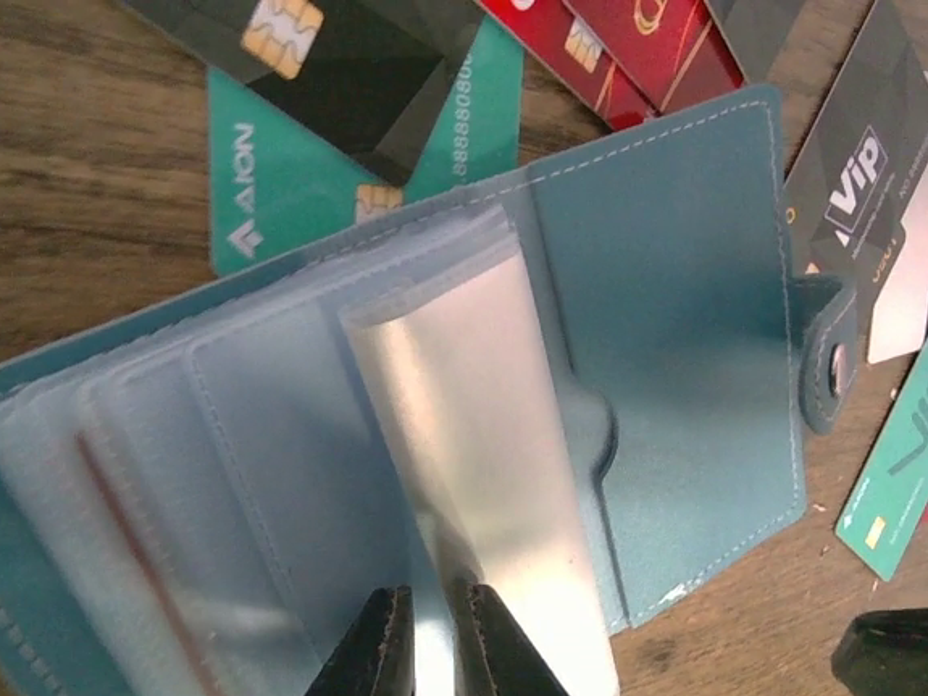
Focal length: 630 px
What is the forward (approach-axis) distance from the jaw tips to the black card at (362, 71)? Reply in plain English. Moving straight along its axis, the tool tip reaches the level of the black card at (362, 71) after 36 mm.
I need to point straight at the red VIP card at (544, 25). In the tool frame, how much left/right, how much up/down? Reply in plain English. The in-plane displacement from the gripper axis to the red VIP card at (544, 25) amounts to 19 mm right and 84 mm up.
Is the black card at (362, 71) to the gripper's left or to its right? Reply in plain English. With the gripper as reference, the black card at (362, 71) sits to the left.
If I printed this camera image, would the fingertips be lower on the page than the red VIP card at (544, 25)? Yes.
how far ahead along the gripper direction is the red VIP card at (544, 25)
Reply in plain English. Moving straight along its axis, the tool tip reaches the level of the red VIP card at (544, 25) after 56 mm.
